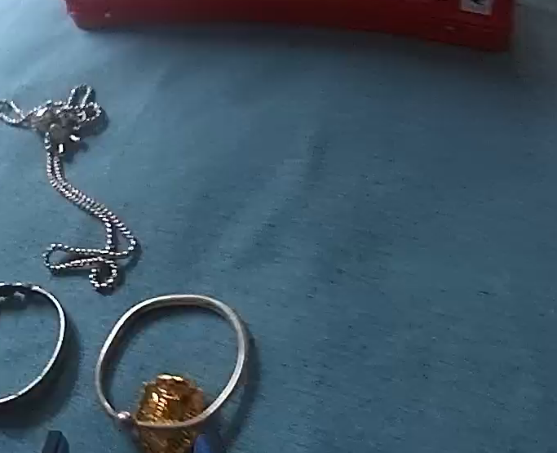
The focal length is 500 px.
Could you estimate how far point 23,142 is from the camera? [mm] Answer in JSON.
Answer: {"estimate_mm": 211}
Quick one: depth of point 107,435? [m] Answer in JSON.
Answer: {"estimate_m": 0.131}
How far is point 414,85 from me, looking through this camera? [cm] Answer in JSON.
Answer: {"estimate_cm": 20.9}
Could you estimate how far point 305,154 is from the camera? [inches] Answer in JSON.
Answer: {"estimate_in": 7.4}
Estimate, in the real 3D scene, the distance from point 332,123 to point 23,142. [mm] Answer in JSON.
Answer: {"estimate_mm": 140}
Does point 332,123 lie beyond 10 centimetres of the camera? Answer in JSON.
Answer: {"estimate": true}
